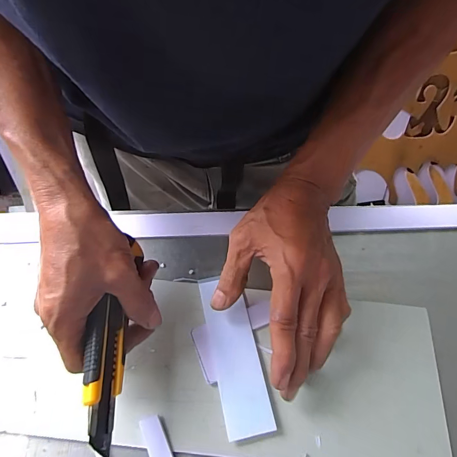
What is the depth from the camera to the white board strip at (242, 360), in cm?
31.2
